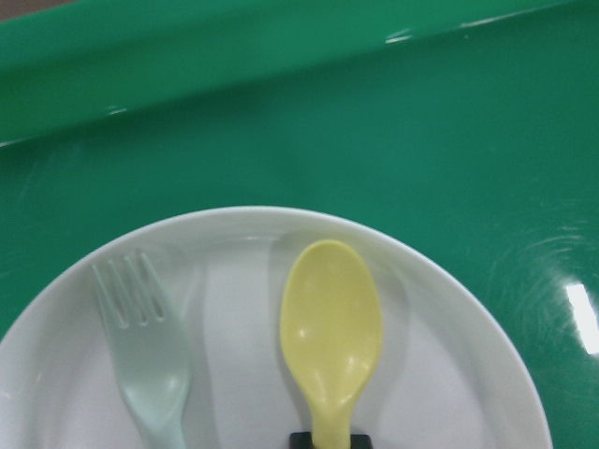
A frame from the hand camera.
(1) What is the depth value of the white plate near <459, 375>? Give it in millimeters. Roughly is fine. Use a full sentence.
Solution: From the viewpoint of this photo, the white plate near <459, 375> is 145 millimetres away.
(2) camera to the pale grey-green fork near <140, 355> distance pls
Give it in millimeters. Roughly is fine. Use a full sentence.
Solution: The pale grey-green fork near <140, 355> is at a depth of 147 millimetres.
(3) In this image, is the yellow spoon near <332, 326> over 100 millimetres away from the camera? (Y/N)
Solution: Y
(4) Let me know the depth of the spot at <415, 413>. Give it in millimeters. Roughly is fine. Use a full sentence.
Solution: In camera coordinates, the spot at <415, 413> has a depth of 146 millimetres.
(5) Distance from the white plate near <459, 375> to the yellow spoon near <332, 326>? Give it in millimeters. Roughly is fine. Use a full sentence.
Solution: The Euclidean distance from the yellow spoon near <332, 326> to the white plate near <459, 375> measures 46 millimetres.
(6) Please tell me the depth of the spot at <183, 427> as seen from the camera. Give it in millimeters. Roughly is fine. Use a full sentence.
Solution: Seen from the camera, the spot at <183, 427> lies at a depth of 150 millimetres.
